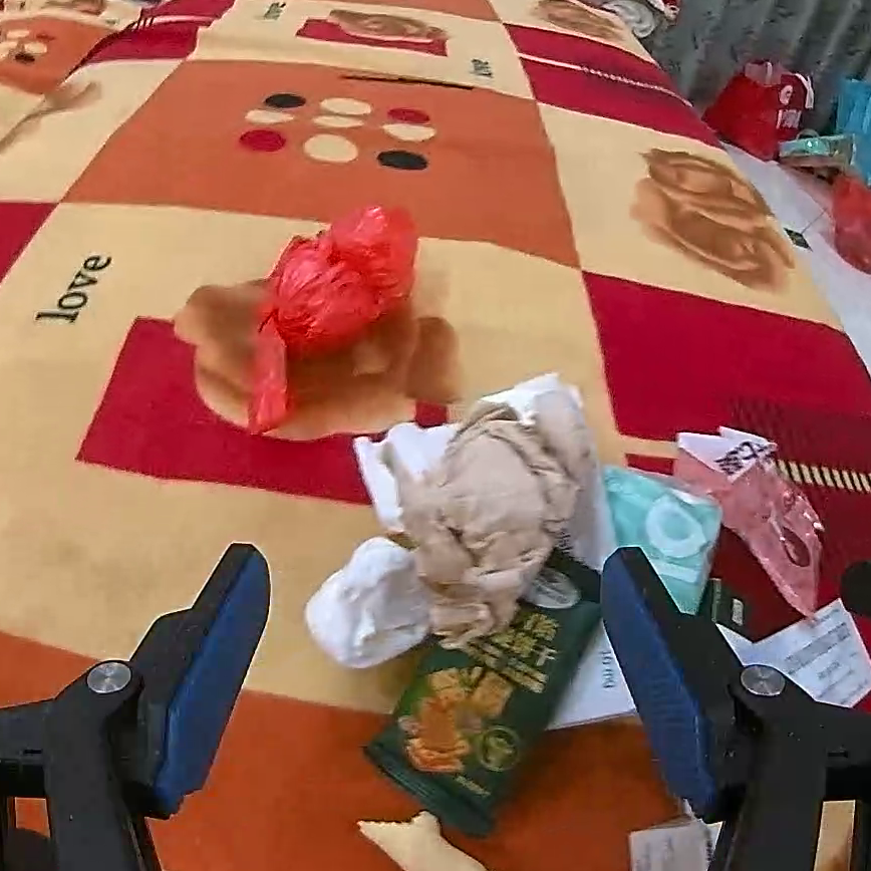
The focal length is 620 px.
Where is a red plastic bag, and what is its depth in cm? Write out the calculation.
Pixel: (333, 280)
Edge pixels: (274, 268), (350, 344)
Size in pixels = sqrt((350 - 274)^2 + (344 - 268)^2) = 107 px
Real size ≈ 4.8 cm
Distance = focal length * real size / size in pixels = 620 * 4.8 / 107 = 27.8 cm
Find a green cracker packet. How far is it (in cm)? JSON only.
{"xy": [456, 738], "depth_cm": 17.3}
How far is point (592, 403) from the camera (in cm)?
29.7
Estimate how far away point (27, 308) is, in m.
0.275
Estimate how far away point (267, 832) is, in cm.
15.9
